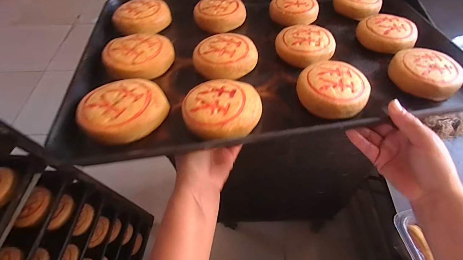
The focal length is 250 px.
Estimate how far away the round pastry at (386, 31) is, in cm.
45.7
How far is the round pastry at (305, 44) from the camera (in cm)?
42.7
